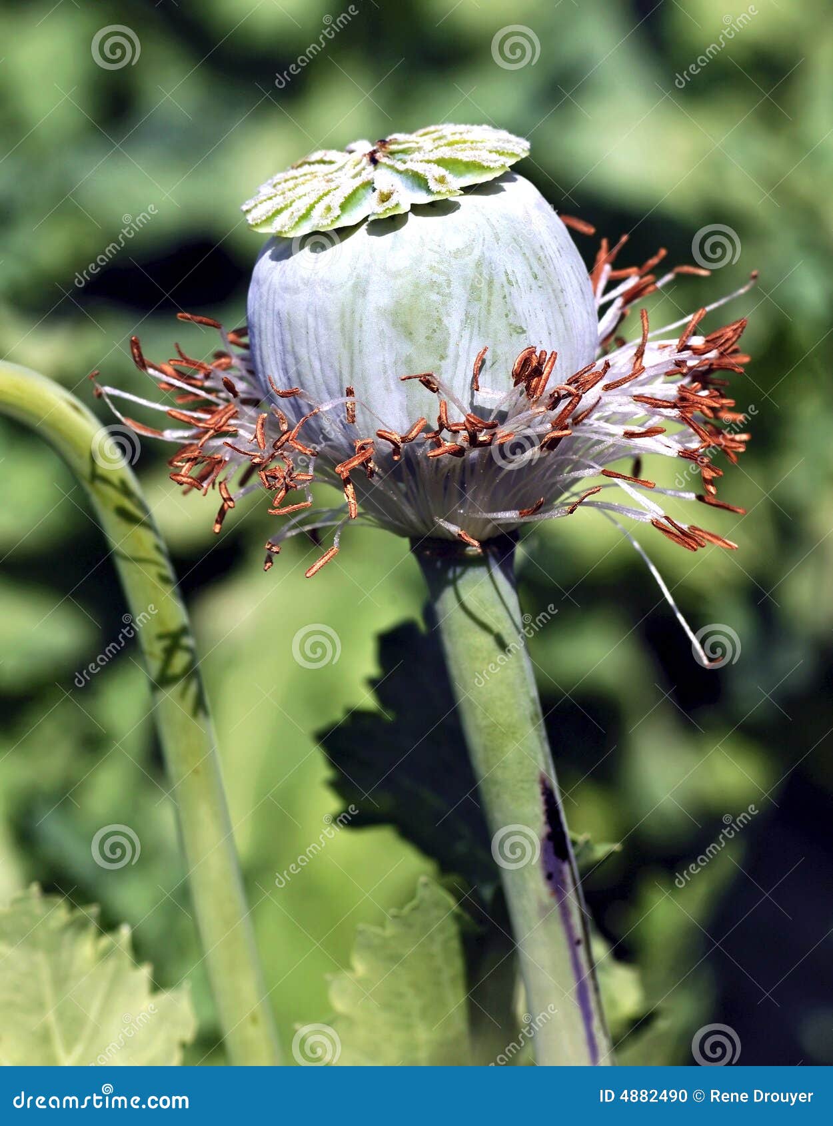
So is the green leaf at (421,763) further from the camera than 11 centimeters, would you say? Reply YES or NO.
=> YES
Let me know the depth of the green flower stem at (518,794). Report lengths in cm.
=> 14.8
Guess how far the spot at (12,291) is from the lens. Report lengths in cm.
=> 22.7
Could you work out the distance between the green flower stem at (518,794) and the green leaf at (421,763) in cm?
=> 5.1
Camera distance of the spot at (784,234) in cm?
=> 22.3
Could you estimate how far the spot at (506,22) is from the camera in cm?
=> 22.3
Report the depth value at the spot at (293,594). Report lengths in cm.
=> 23.0
